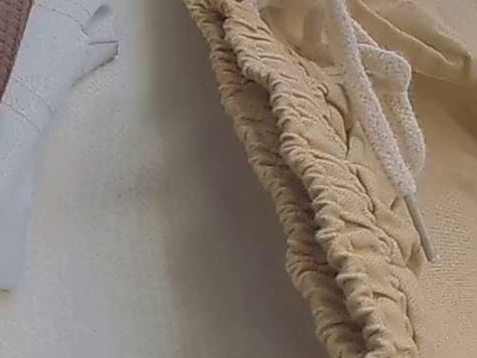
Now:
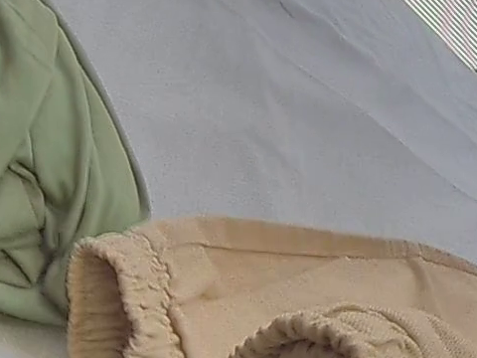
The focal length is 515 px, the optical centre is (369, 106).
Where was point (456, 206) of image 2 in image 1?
out of view
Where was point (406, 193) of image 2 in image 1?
out of view
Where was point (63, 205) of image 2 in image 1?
out of view
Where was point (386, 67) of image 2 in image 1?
out of view
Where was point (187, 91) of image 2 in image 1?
out of view
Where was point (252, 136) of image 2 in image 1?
out of view
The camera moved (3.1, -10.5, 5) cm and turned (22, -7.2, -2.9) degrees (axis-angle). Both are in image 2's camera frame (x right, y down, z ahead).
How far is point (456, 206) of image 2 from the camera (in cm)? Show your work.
In image 1: out of view, so can't triangulate
Estimated depth ≈ 56.5 cm
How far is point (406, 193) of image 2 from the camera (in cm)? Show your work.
In image 1: out of view, so can't triangulate
Estimated depth ≈ 48.0 cm
